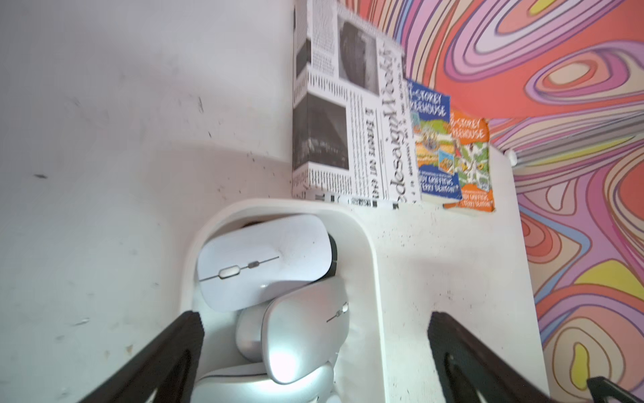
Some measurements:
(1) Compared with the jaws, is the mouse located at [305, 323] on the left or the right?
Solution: Left.
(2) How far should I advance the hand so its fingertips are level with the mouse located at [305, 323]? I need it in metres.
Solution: 0.057 metres.
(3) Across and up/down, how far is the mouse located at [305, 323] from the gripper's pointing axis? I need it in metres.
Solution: 0.014 metres to the left / 0.078 metres down.
